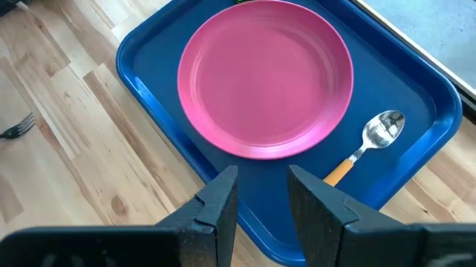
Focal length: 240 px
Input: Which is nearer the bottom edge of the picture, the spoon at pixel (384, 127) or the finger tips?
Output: The finger tips
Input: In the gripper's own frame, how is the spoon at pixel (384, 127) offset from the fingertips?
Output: Right by 18.4 cm; down by 5.2 cm; forward by 21.8 cm
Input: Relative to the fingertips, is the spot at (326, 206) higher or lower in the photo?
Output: Lower
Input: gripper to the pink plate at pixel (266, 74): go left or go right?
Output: Right
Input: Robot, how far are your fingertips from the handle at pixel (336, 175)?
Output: 25.4 cm
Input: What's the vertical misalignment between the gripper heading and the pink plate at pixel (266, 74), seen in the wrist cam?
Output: Up by 1.0 cm
